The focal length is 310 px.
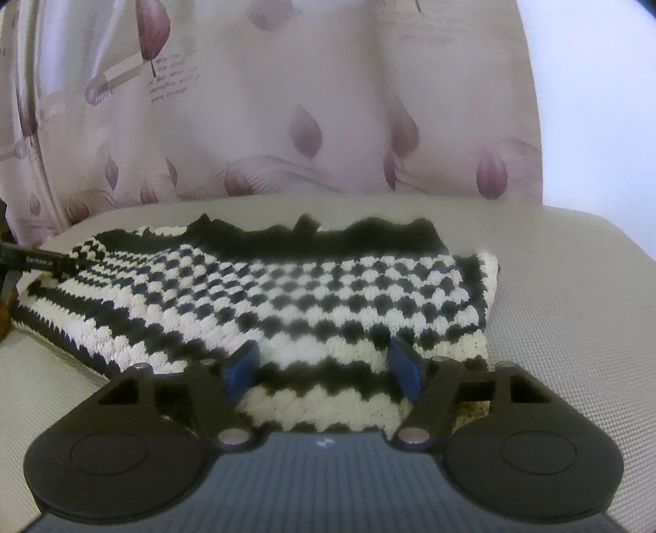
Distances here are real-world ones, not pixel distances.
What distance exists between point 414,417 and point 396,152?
1.445ft

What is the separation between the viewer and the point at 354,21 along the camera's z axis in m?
0.33

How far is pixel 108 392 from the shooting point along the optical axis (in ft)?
0.21

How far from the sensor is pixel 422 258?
0.711ft

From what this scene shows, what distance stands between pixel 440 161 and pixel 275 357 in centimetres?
39.1

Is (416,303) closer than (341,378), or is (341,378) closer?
(341,378)

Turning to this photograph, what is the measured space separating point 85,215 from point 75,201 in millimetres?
52

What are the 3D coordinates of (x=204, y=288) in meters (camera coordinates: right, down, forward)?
(-0.085, 0.010, 0.201)

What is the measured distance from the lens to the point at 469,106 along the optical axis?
355 mm

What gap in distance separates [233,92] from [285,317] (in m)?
0.44

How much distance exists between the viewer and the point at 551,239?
0.30 metres

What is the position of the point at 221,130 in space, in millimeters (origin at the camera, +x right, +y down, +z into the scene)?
(-184, -252, 468)

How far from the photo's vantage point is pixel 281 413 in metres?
0.13

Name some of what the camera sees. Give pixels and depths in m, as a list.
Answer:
- garment [312, 295]: 0.188 m

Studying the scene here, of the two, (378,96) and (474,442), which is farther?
(378,96)

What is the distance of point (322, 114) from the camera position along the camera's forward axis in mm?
434

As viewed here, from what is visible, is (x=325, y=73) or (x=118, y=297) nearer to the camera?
(x=118, y=297)

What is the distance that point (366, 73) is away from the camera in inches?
15.01
